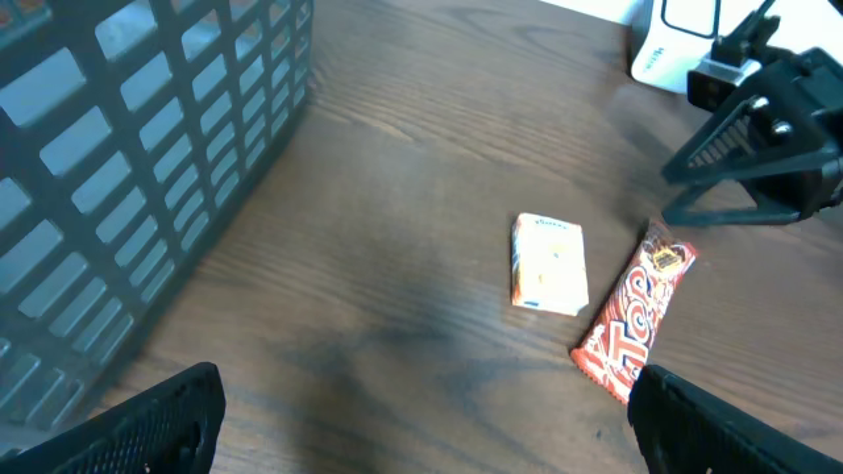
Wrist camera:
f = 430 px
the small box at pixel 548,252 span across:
2.1 in
